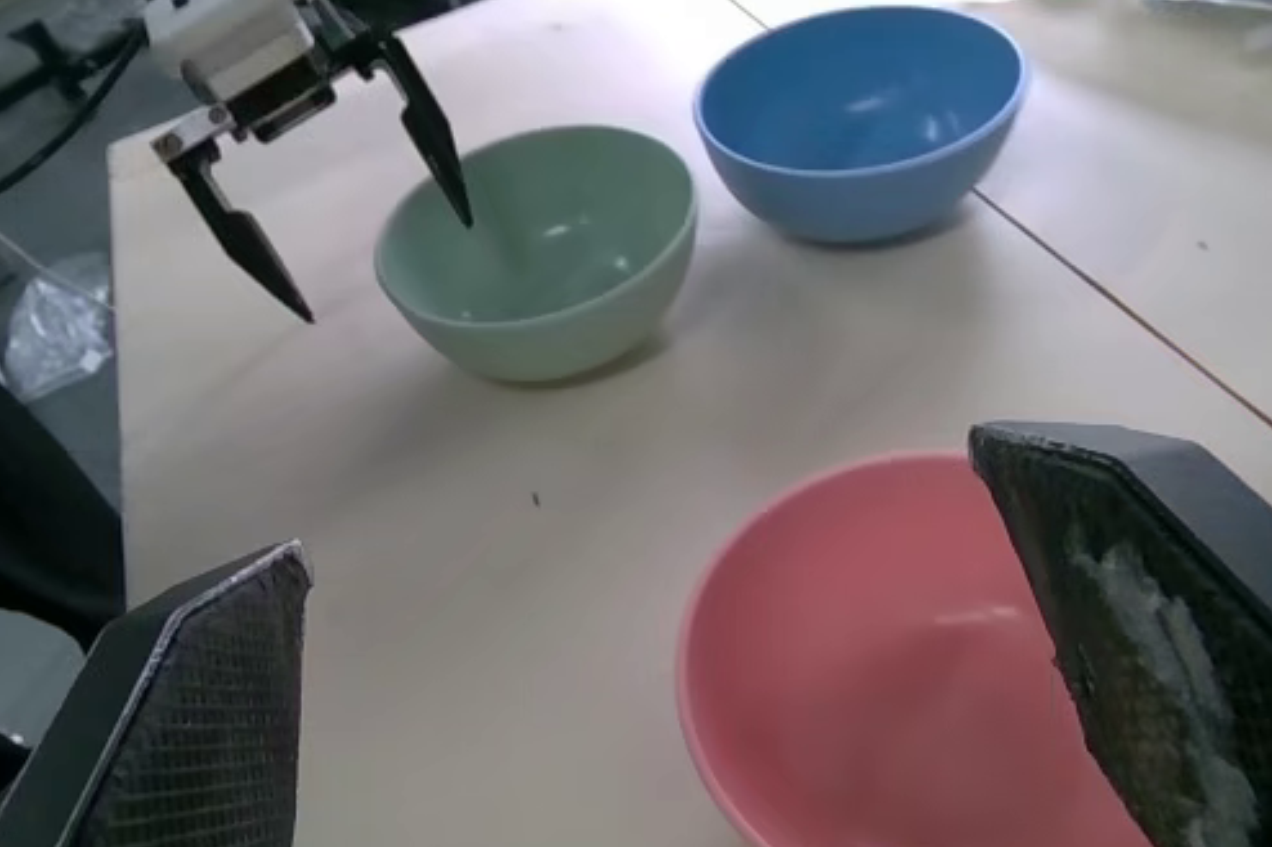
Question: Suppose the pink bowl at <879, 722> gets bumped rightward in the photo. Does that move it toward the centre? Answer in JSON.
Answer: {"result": "no"}

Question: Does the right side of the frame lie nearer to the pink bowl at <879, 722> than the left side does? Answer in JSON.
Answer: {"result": "yes"}

